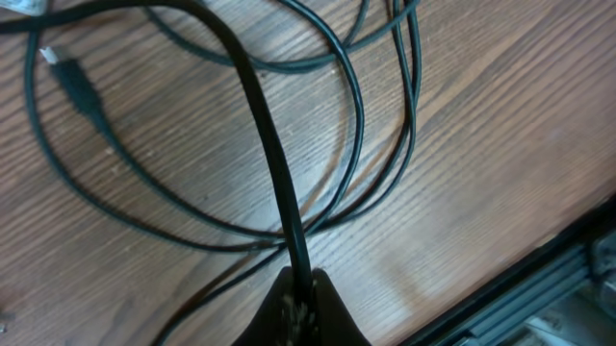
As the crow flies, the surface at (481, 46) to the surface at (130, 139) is 22 cm.
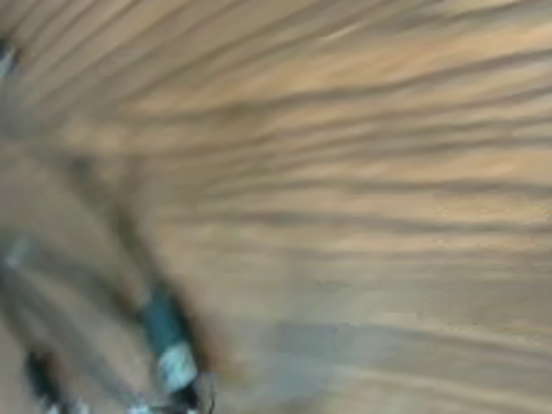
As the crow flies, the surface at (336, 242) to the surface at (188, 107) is 6 cm.
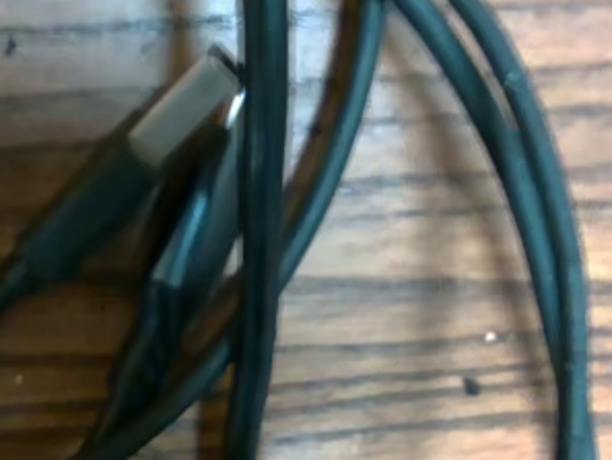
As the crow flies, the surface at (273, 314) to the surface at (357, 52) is 4 cm.
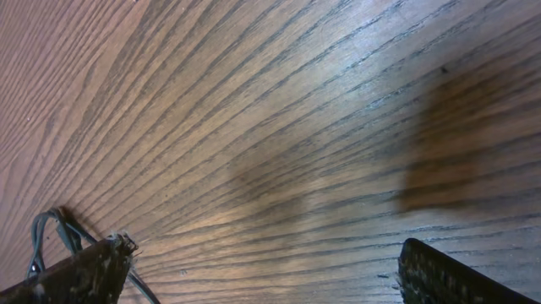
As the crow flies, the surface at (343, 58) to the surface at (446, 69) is 4 cm.
